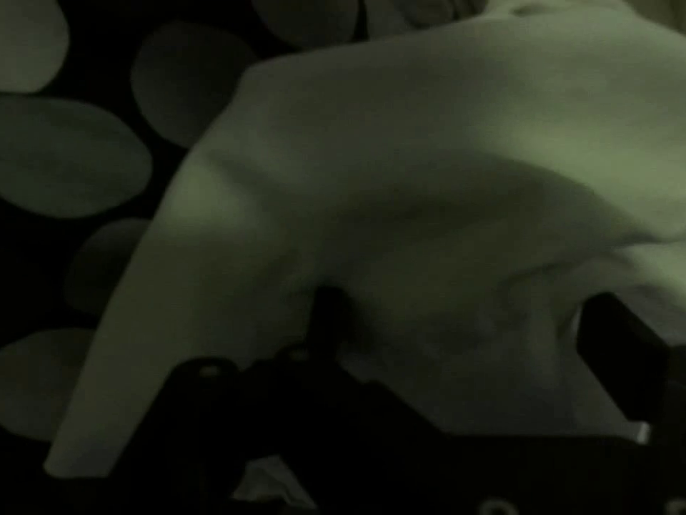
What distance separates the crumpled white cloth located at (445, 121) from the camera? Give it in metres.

It's 0.137 metres away.

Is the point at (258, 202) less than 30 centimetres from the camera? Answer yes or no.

yes

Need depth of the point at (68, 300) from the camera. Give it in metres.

Roughly 0.152 metres.

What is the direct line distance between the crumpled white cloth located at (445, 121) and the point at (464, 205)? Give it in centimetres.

Close to 2.4 centimetres.

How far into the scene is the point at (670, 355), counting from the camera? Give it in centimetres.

12.0 centimetres.

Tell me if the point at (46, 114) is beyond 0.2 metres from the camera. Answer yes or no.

no

